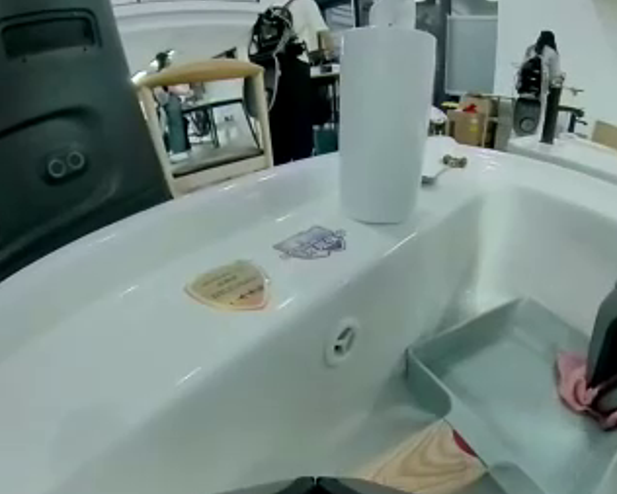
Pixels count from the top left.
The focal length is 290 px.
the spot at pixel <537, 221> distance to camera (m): 0.281
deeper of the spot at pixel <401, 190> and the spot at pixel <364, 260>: spot at pixel <401, 190>
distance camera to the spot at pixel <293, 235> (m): 0.181
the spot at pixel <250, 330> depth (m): 0.114
